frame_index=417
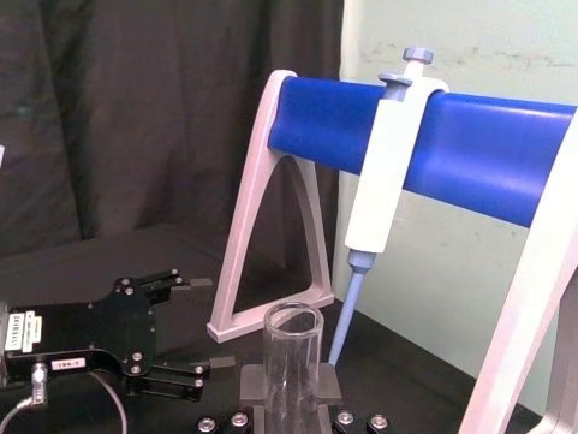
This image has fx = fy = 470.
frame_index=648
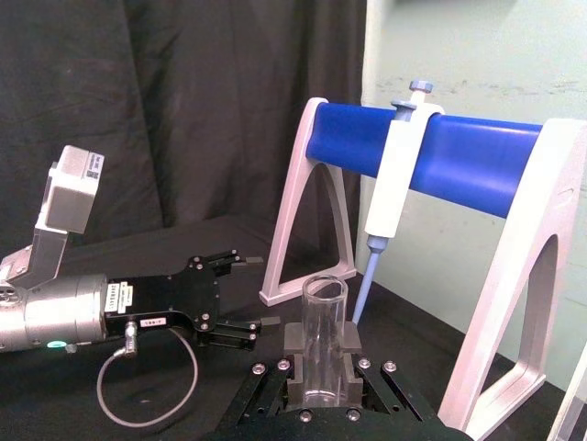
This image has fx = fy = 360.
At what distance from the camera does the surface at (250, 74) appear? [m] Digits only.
0.729
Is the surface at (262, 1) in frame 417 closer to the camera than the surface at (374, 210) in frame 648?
no
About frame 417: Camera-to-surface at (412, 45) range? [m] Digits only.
0.777
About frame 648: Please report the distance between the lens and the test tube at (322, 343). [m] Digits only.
0.143
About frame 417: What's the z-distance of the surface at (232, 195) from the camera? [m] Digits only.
0.855
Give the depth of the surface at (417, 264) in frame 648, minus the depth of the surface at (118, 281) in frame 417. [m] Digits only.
0.507
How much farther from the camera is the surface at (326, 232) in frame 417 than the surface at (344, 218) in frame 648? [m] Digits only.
0.398
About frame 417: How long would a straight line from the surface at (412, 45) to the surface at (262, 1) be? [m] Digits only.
0.251
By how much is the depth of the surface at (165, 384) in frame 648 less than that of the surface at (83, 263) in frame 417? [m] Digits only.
0.275
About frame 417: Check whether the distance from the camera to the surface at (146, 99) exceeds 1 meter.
no
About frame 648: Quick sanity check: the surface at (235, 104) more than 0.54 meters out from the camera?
yes
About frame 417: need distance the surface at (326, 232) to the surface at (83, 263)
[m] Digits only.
0.461
